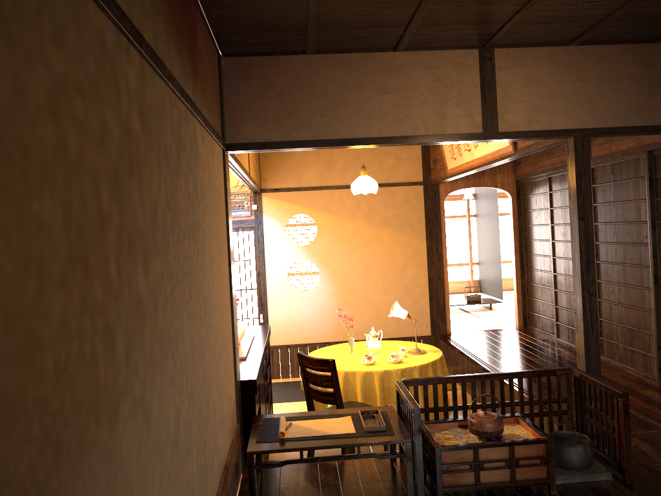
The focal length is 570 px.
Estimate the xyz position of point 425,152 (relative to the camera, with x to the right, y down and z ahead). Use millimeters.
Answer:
(1258, -1055, 7610)

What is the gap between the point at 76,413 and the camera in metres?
1.04

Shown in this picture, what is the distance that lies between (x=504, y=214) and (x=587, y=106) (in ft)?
27.9

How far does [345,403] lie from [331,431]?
1.49 m

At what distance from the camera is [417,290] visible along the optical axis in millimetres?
7611

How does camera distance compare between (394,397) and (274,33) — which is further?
(394,397)

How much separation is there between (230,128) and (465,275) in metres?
13.5

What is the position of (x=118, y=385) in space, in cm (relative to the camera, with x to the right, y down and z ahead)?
(-48, 35, 128)

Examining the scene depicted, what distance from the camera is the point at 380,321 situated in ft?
24.9

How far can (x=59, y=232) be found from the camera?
1005mm

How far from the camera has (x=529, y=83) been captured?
3.73 meters

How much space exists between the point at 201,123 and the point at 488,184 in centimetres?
571

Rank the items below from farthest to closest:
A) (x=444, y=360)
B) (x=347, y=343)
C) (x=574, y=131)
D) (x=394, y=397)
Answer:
(x=347, y=343) → (x=444, y=360) → (x=394, y=397) → (x=574, y=131)

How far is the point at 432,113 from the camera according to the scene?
3686mm

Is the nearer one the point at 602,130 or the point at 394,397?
the point at 602,130

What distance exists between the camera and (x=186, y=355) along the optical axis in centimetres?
207

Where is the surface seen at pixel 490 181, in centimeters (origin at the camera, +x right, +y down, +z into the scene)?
(215, -67, 768)

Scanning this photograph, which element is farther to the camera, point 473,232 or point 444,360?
point 473,232

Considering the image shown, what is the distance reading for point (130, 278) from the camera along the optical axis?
142 cm

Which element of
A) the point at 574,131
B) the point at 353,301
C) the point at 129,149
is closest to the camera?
the point at 129,149

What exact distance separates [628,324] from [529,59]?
2.91 m

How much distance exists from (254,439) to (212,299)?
925 mm

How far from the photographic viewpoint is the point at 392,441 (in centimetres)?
305
